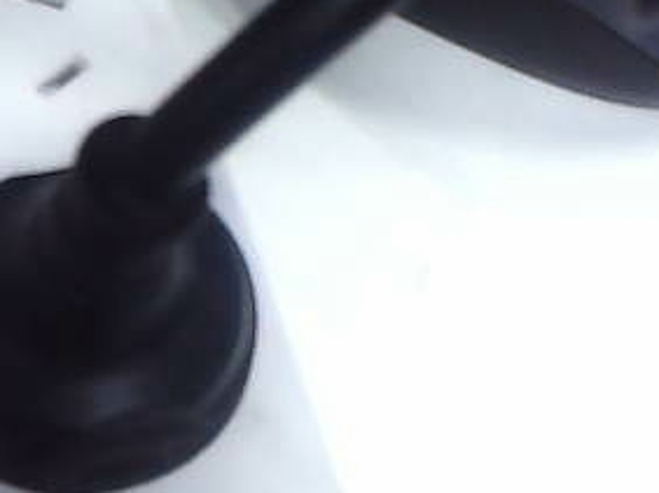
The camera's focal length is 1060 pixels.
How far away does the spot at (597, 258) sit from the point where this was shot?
16.8 centimetres

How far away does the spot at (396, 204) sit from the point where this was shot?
16.2 centimetres

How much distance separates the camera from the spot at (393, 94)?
17.0 centimetres

